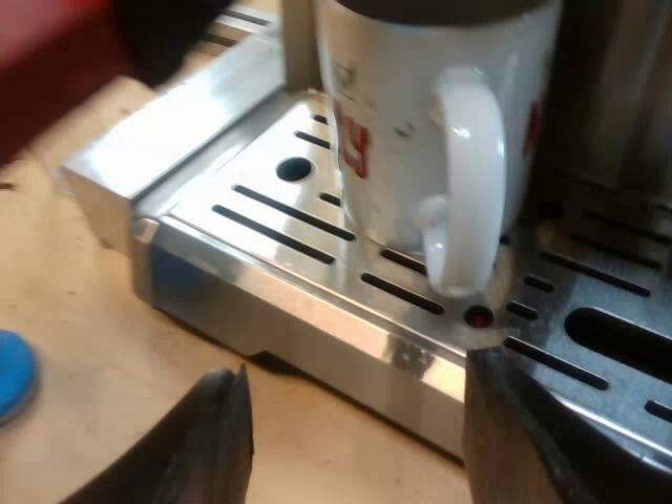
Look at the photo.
true distance the drip tray at column 315, row 336 to the spot at pixel column 58, row 288 = 6.6 inches
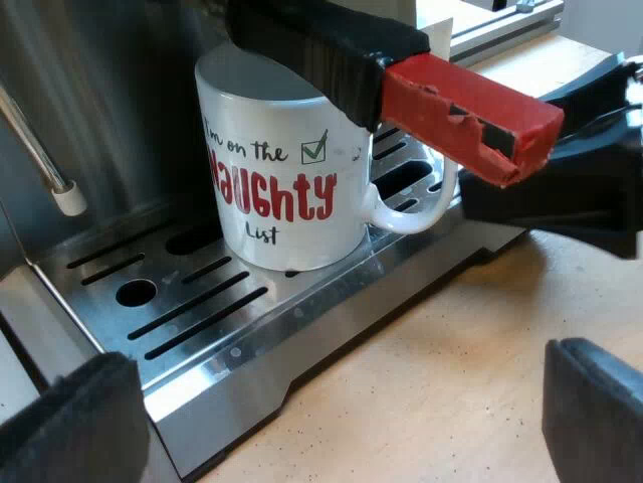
true distance the worktop at column 452, row 381 to the red-ended holder handle at column 468, row 111 = 8.3 inches
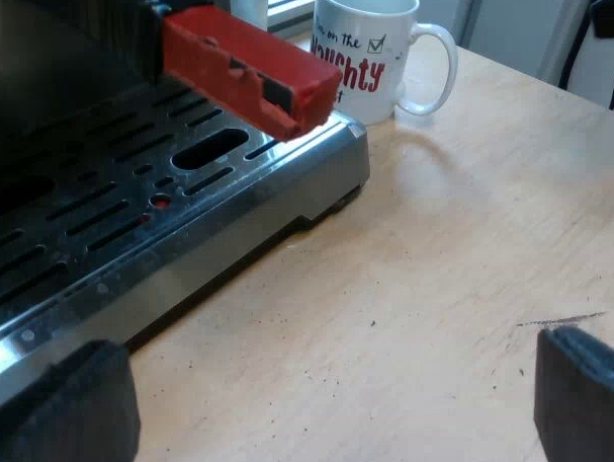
true distance the spot at pixel column 407, row 91 to the espresso machine at column 48, row 78 = 13.2 inches
